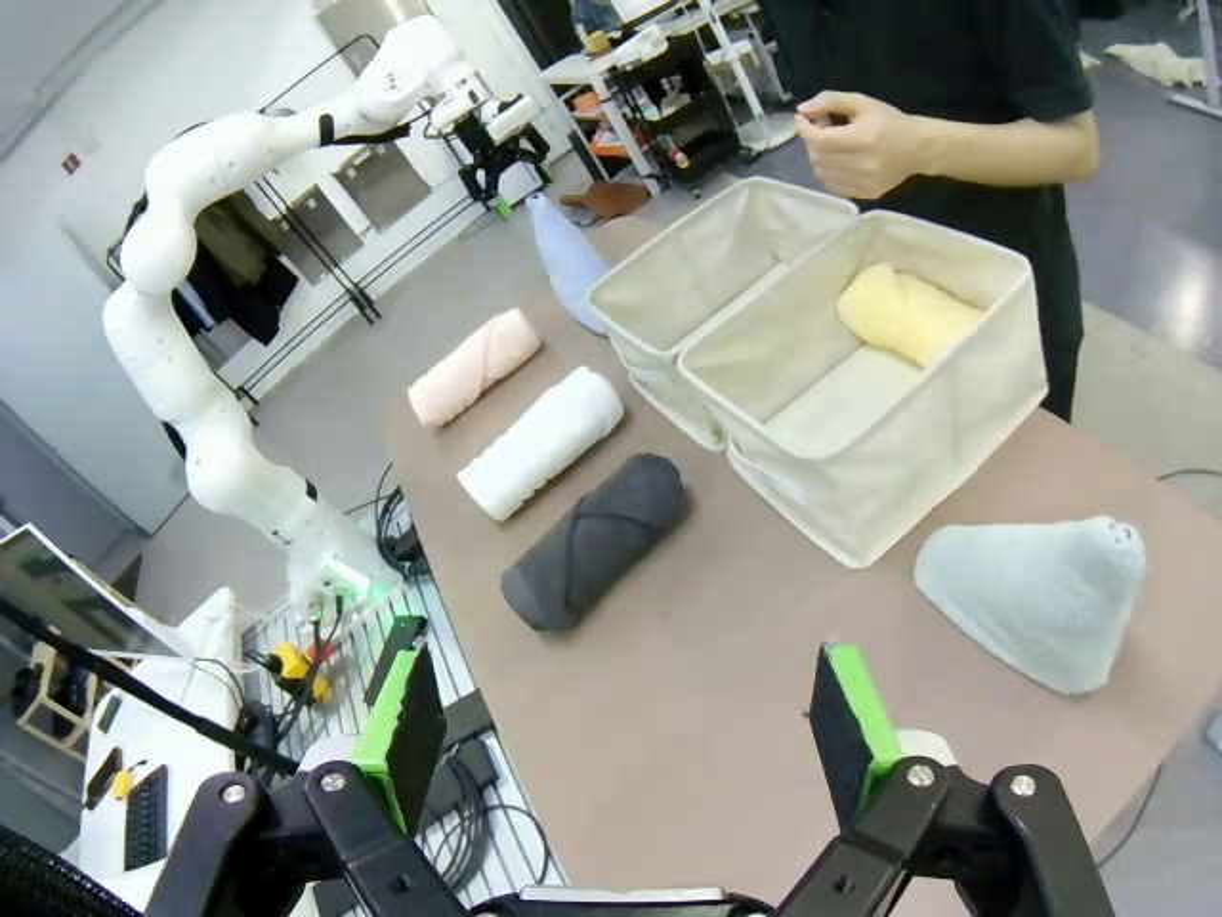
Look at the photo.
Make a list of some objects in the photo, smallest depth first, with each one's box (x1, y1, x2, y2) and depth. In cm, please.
- light blue towel: [915, 518, 1146, 695]; 34.6 cm
- beige fabric storage bin: [680, 212, 1046, 569]; 47.8 cm
- yellow rolled towel: [838, 264, 981, 369]; 65.4 cm
- dark gray rolled towel: [500, 455, 685, 630]; 65.8 cm
- white rolled towel: [458, 367, 624, 522]; 80.0 cm
- beige fabric storage bin: [588, 178, 857, 449]; 85.7 cm
- computer monitor: [0, 525, 191, 659]; 86.4 cm
- black keyboard: [124, 764, 168, 871]; 88.7 cm
- light blue towel: [527, 195, 609, 336]; 97.5 cm
- pink rolled towel: [407, 309, 540, 428]; 101.9 cm

